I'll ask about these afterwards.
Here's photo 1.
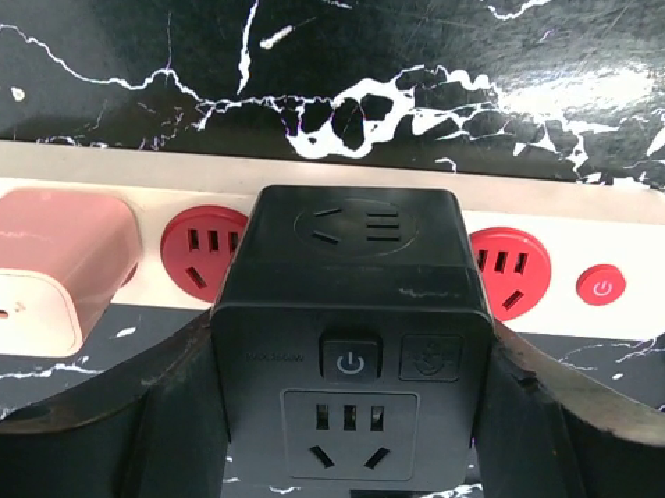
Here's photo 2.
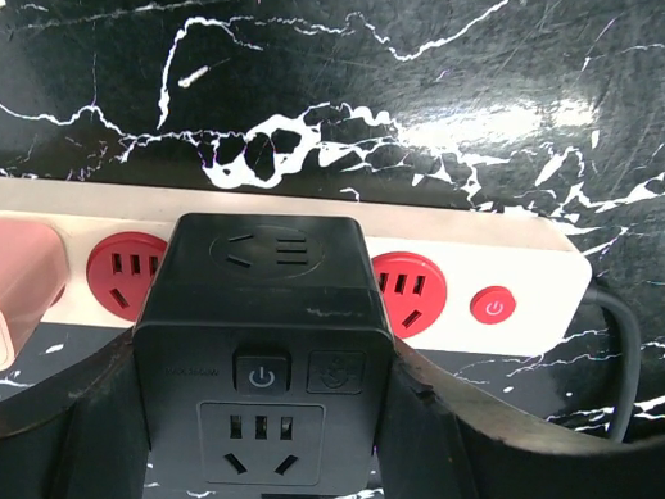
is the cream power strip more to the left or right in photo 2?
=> Right.
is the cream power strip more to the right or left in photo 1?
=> Right.
